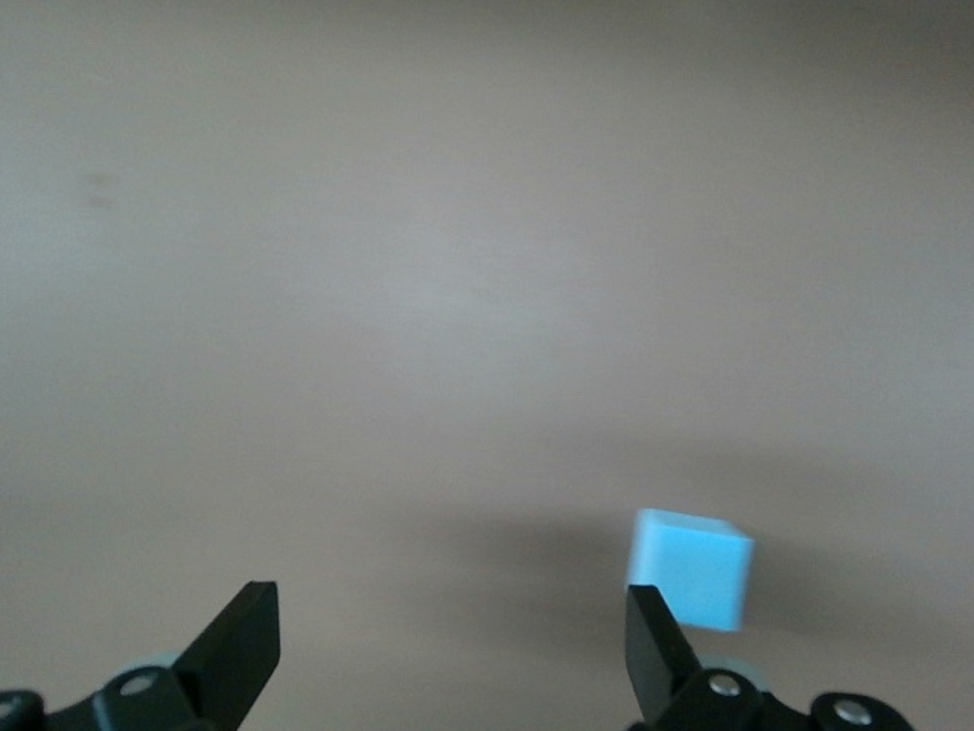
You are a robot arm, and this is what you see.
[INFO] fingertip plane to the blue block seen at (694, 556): 8.4 in
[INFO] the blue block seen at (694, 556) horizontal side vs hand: right
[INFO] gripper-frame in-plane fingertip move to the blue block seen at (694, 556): right 5.6 in / down 3.0 in
